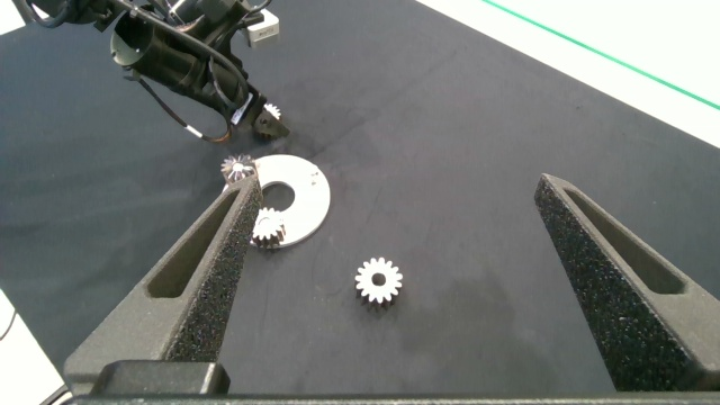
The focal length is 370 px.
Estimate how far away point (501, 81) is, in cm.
61.9
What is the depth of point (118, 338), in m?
0.069
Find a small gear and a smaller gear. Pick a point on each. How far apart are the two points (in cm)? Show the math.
Small gear: pixel (378, 279), depth ~ 41.2 cm
Smaller gear: pixel (239, 167), depth ~ 47.3 cm
Difference in the image plane ~ 22.2 cm
Depth difference = 47.3 - 41.2 = 6.1 cm
Total distance = sqrt(difference in the image plane**2 + depth difference**2) = sqrt(22.2**2 + 6.1**2) = 23.0 cm
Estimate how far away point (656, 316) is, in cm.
7.2
